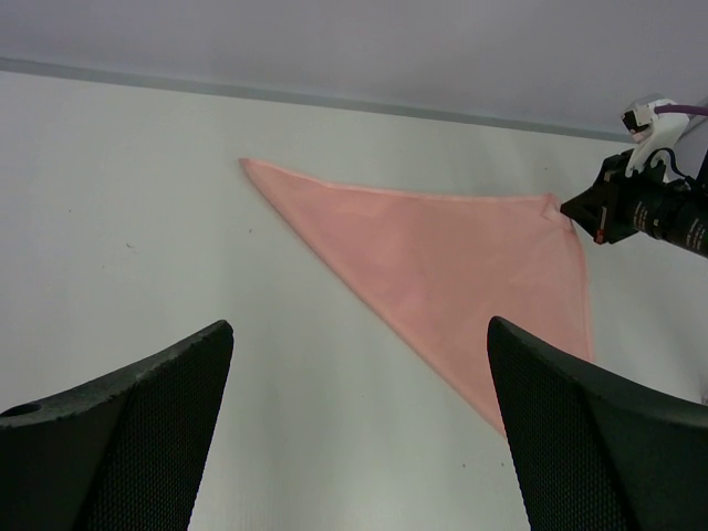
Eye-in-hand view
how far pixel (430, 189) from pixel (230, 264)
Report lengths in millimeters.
approximately 299 millimeters
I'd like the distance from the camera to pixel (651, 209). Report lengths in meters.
approximately 0.447 meters
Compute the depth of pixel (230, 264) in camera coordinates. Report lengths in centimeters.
approximately 48.9 centimeters
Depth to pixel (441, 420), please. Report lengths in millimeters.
approximately 489 millimeters
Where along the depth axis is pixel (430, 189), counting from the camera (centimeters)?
approximately 62.0 centimeters
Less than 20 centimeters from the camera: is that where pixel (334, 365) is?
nope
